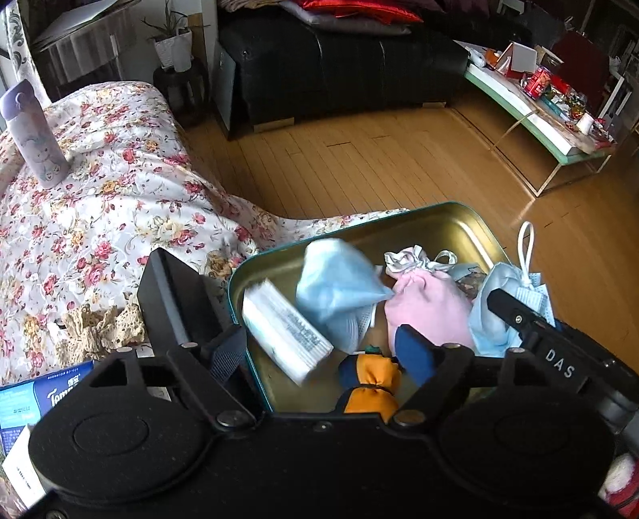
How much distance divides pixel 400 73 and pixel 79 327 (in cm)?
116.8

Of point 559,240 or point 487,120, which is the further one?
point 487,120

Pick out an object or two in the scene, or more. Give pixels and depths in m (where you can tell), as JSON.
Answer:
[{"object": "black wedge-shaped case", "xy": [175, 295], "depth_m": 0.194}, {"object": "purple bottle", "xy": [37, 135]}, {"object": "gold tin", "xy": [461, 223], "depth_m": 0.339}, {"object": "blue mask", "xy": [336, 279], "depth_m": 0.243}, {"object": "floral cloth", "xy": [99, 223], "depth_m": 0.285}, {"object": "pink pouch", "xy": [429, 307], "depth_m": 0.232}]

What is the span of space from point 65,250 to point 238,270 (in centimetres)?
23.8

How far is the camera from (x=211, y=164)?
88.8 centimetres

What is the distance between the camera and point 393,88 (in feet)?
3.27

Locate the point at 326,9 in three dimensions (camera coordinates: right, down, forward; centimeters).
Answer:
(1.7, -74.6, 66.4)

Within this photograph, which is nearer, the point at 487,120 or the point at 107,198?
the point at 107,198

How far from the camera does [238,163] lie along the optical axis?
2.930 feet

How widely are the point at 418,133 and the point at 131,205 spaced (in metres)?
1.08

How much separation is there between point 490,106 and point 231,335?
177.3 cm

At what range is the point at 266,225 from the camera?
43.4 cm

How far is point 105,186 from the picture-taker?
1.039 ft

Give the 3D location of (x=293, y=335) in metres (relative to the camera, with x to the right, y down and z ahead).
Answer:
(-0.019, 0.055, 0.210)

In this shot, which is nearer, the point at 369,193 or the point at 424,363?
the point at 424,363

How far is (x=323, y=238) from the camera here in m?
0.28

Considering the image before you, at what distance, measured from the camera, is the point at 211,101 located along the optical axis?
999mm

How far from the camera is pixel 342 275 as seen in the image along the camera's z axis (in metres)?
0.24
